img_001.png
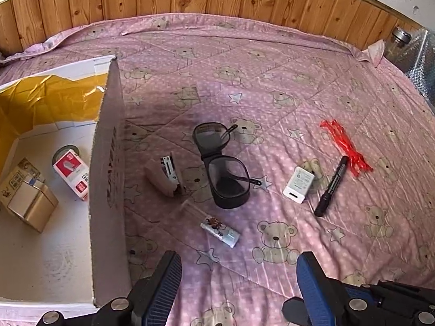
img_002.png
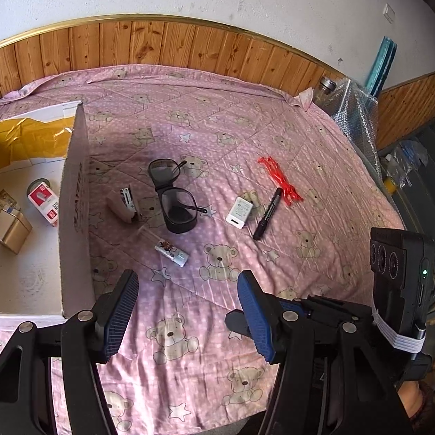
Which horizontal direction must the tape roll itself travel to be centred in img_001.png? Right
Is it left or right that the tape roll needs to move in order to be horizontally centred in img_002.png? Right
